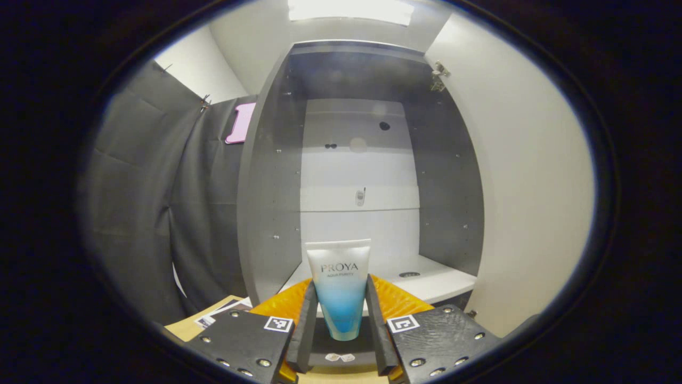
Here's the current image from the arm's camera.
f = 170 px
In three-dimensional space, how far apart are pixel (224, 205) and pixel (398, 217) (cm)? Around 79.7cm
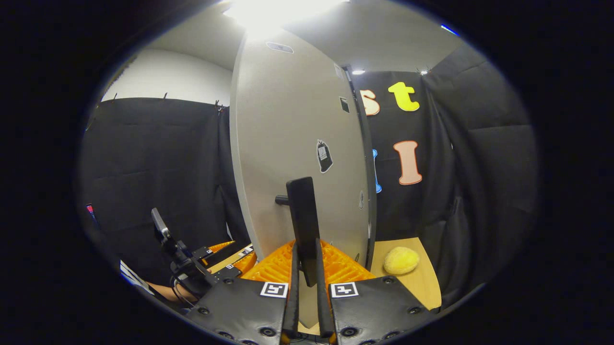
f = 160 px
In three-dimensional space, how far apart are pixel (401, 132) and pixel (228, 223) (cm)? Around 152.5cm
